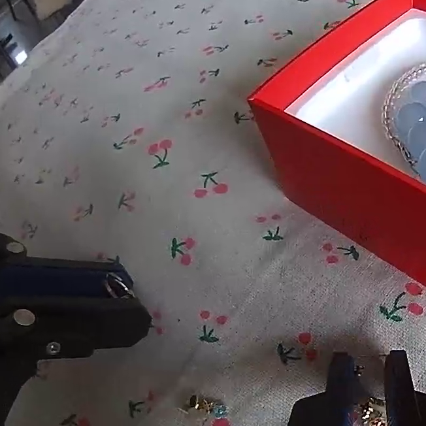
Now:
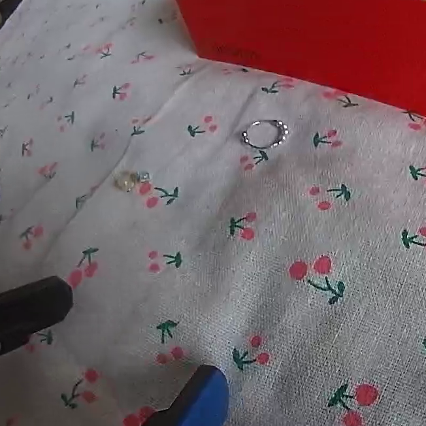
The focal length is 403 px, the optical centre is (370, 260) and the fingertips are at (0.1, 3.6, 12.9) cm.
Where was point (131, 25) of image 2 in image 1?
[197, 114]
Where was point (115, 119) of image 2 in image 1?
[176, 297]
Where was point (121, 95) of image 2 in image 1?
[183, 256]
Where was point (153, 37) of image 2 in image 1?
[226, 145]
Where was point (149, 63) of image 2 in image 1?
[221, 202]
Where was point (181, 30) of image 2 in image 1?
[263, 152]
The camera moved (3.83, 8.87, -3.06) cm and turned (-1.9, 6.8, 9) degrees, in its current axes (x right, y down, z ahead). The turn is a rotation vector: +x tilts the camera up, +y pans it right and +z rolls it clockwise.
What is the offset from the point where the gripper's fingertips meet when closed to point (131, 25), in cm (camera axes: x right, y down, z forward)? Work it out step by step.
In image 1: (197, 114)
Lens distortion: too large to triangulate
Depth by eye ≈ 19.4 cm
Right of the camera ≈ -15.5 cm
Down from the camera ≈ -15.2 cm
Offset = (right, down, depth) - fingertips = (-15.5, -15.2, 19.4) - (0.1, 3.6, 12.9) = (-15.6, -18.8, 6.5) cm
Would closing now pinch that exact spot? no
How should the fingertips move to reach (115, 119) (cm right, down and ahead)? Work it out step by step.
In image 1: (176, 297)
Lens distortion: too large to triangulate
Depth by eye ≈ 15.9 cm
Right of the camera ≈ -12.4 cm
Down from the camera ≈ -6.9 cm
Offset = (right, down, depth) - fingertips = (-12.4, -6.9, 15.9) - (0.1, 3.6, 12.9) = (-12.5, -10.5, 3.0) cm
Would closing now pinch that exact spot? no
